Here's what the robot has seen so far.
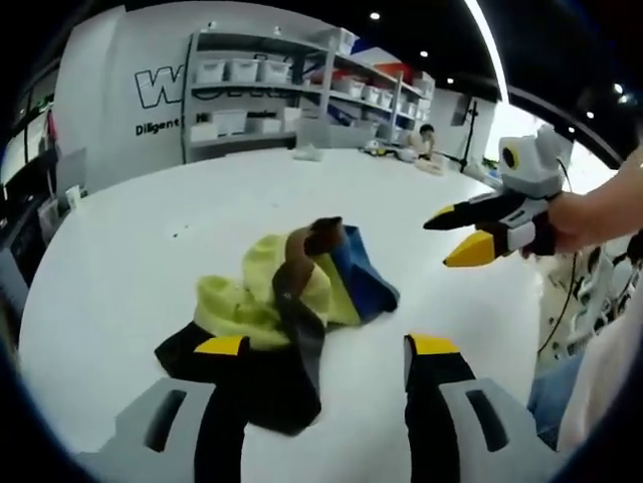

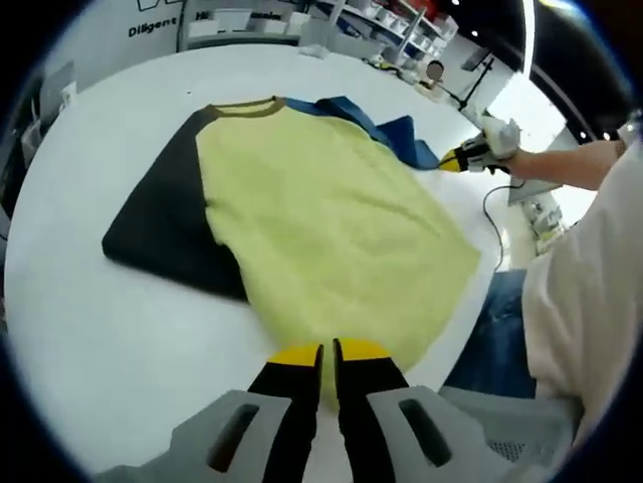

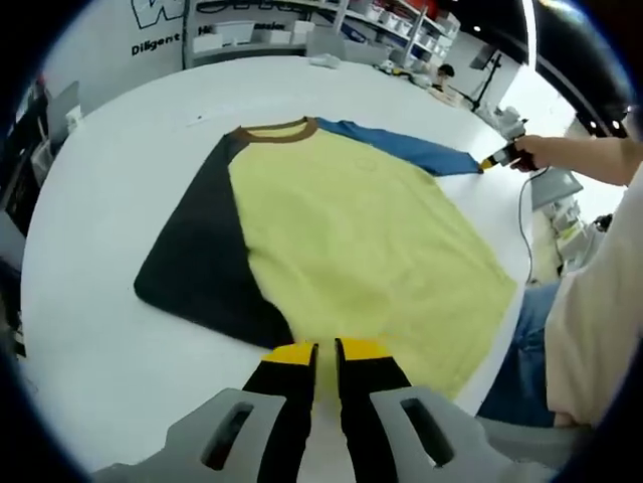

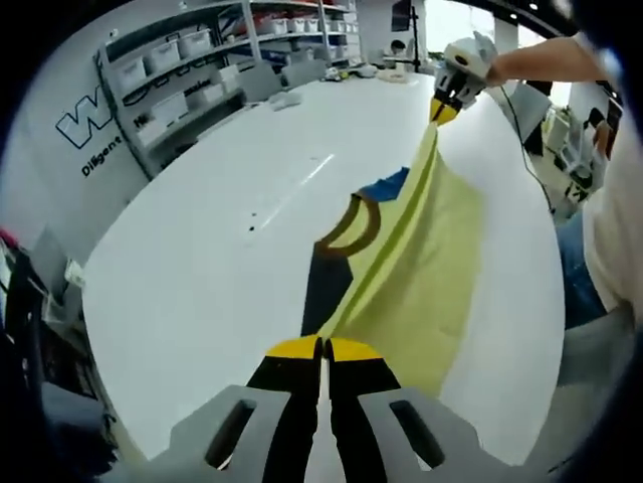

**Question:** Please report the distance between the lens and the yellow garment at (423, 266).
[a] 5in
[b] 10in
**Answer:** [b]

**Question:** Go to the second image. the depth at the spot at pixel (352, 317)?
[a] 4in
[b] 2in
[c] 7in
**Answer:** [c]

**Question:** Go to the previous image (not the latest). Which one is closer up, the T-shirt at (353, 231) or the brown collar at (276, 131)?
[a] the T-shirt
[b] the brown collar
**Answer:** [a]

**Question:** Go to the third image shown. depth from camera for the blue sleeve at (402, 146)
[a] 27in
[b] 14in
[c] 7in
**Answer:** [b]

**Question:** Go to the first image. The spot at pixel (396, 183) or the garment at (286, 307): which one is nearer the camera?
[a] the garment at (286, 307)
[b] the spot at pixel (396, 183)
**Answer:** [a]

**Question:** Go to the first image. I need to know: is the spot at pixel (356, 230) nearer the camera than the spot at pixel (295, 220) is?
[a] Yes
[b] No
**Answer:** [a]

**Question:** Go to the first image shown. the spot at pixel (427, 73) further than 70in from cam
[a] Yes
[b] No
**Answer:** [a]

